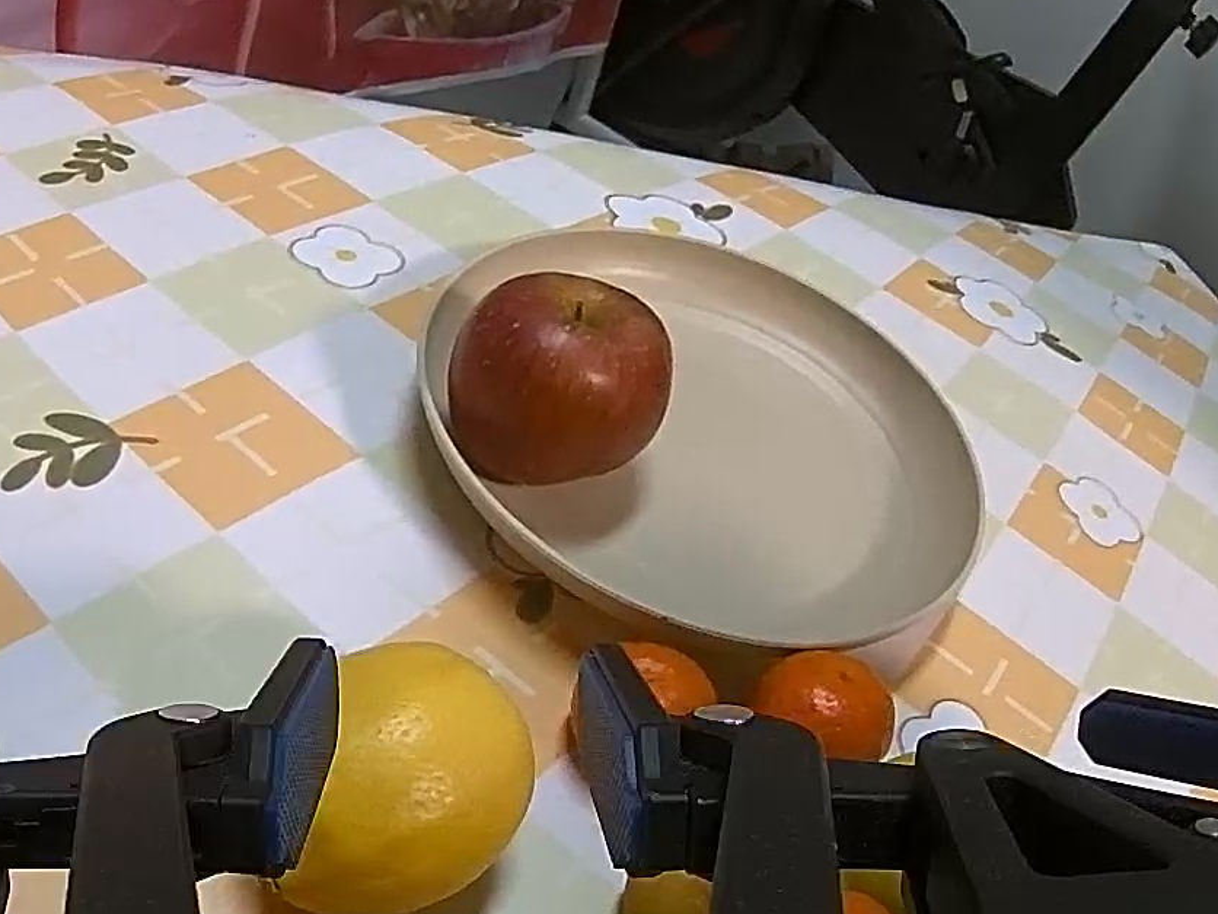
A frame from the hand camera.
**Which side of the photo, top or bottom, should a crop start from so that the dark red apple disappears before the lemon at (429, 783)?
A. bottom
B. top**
B. top

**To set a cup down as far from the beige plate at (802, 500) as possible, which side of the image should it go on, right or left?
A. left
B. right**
A. left

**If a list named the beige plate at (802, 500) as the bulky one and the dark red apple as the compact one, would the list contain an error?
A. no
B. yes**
A. no

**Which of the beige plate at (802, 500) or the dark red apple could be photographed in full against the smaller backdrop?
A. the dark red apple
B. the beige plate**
A. the dark red apple

